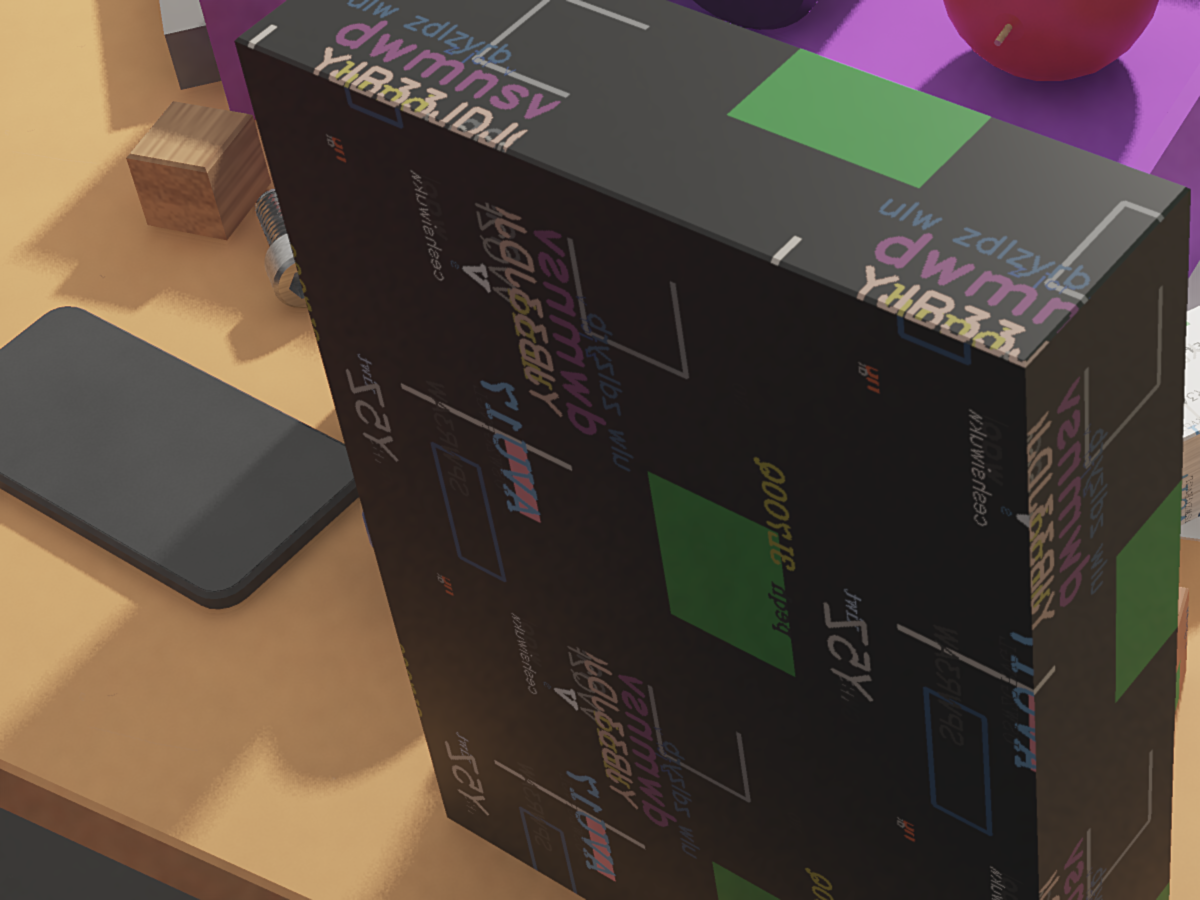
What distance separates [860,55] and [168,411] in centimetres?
30.2

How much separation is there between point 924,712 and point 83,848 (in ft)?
3.778

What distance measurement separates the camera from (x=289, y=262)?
3.140ft

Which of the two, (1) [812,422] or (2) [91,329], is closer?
(1) [812,422]

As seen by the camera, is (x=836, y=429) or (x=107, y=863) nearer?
(x=836, y=429)

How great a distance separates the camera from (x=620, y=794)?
0.713 metres

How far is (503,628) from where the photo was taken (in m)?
0.697

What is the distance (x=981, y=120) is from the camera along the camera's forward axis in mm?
546

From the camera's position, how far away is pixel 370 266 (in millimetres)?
625

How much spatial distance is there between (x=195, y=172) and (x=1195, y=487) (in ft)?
1.256

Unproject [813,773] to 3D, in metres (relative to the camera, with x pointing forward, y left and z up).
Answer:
(0.639, -0.051, -0.077)

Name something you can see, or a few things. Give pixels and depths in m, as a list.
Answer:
- cube (199, 170): 0.985 m

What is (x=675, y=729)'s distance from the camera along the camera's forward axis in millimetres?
670

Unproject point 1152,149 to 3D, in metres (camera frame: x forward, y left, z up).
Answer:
(0.857, -0.176, 0.096)

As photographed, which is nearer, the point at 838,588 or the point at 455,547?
the point at 838,588

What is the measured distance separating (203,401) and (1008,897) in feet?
1.343

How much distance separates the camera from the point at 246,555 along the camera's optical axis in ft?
2.875

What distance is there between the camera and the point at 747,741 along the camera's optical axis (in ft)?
2.134
